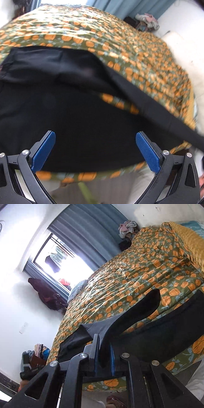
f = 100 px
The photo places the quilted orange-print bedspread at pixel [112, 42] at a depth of fifty-one centimetres.
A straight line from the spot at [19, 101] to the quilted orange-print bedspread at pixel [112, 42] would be fifty-seven centimetres long.
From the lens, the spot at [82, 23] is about fifty centimetres away.
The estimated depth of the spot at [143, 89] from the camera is forty-six centimetres.
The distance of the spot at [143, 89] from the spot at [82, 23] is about fifty-nine centimetres.
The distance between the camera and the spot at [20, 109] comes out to sixteen centimetres.
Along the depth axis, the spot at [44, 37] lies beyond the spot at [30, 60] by seven centimetres.
